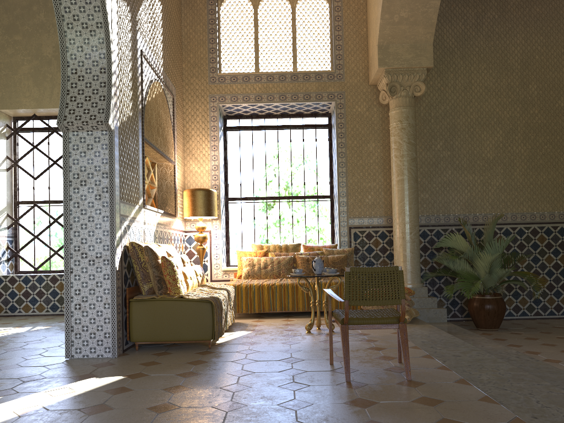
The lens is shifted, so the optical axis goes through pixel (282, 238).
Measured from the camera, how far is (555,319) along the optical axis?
11491mm

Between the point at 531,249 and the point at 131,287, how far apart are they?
30.5 ft

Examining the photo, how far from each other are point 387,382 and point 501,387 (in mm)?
1099

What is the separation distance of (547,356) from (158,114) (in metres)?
7.94

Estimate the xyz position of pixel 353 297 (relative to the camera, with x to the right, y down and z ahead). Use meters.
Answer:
(0.76, 0.63, 5.20)

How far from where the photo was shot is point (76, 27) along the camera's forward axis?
21.7 feet

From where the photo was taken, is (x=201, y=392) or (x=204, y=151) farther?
(x=204, y=151)

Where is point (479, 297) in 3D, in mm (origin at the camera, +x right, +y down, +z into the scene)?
(4118, 1218, 10170)

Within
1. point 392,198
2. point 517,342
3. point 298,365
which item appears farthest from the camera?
point 392,198

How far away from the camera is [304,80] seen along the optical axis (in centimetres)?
1176

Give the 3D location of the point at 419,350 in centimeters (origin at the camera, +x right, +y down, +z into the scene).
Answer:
(187, 152, 662)

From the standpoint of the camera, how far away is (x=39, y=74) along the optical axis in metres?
11.8

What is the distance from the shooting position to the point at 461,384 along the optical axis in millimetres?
4957

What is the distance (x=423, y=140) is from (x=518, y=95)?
2531mm

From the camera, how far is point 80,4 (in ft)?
21.4

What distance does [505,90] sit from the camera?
11751 mm

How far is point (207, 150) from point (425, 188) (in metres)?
5.30

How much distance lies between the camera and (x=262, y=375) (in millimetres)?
5488

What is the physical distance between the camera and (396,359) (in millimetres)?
6095

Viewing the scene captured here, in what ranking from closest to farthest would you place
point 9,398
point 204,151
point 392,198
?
point 9,398, point 392,198, point 204,151

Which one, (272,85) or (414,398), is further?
(272,85)

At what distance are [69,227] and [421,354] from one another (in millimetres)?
4996

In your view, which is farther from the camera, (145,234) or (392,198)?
(392,198)
